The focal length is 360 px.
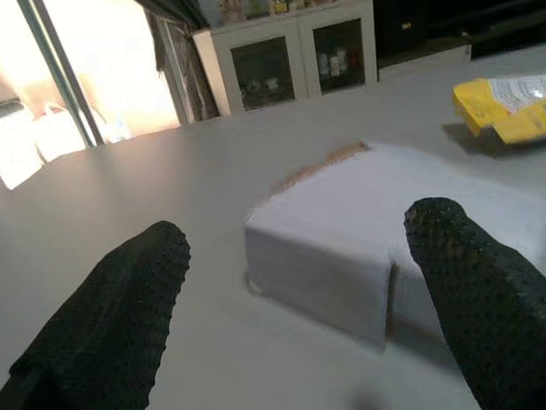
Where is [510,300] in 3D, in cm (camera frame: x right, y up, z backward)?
(4.1, -1.6, -6.1)

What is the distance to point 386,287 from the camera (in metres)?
0.162

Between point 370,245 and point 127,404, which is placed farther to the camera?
point 370,245

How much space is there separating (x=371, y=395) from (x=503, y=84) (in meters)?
0.363

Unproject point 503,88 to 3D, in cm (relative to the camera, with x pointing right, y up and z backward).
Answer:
(23.5, 11.9, -36.6)

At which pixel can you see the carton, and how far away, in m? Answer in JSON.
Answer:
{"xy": [367, 235], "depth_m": 0.169}

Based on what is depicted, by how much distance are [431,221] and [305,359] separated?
0.110 metres

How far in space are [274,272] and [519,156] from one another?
248 mm

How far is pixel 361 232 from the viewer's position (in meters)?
0.171

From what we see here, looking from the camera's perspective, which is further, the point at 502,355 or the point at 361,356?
the point at 361,356

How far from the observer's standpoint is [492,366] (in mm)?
65

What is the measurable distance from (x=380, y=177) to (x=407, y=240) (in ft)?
0.397

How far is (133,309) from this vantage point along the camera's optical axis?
0.224 ft

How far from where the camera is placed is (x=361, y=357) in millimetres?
164

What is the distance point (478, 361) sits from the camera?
69mm

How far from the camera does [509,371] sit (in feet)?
0.198

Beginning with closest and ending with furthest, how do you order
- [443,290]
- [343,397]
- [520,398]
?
1. [520,398]
2. [443,290]
3. [343,397]

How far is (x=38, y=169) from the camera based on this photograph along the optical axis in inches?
24.35
